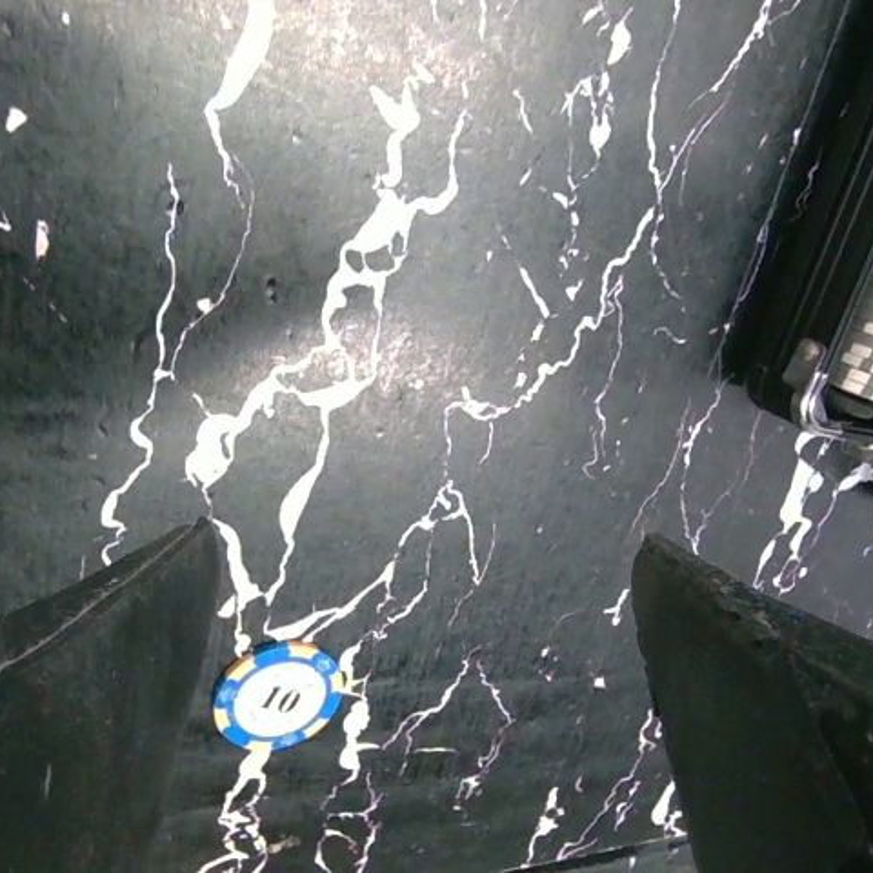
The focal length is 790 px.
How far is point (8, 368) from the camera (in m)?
0.176
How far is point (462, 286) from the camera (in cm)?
21.1
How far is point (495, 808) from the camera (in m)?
0.307
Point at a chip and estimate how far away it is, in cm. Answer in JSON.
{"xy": [282, 682], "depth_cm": 23.9}
